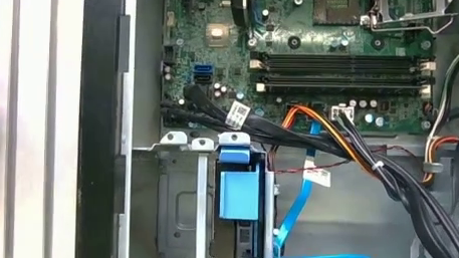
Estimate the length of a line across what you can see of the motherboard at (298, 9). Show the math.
True size ~ 23.5 cm
Edge pixels: (166, 4), (431, 14)
Size in pixels = sqrt((431 - 166)**2 + (14 - 4)**2) = 265 px
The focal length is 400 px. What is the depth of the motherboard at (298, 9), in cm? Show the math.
Distance = focal length * true size / size in pixels = 400 * 23.5 / 265 = 35.5 cm
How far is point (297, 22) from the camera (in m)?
0.364
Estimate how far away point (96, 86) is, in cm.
21.0
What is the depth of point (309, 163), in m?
0.311
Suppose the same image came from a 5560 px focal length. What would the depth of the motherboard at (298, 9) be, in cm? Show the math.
Distance = focal length * true size / size in pixels = 5560 * 23.5 / 265 = 493.1 cm
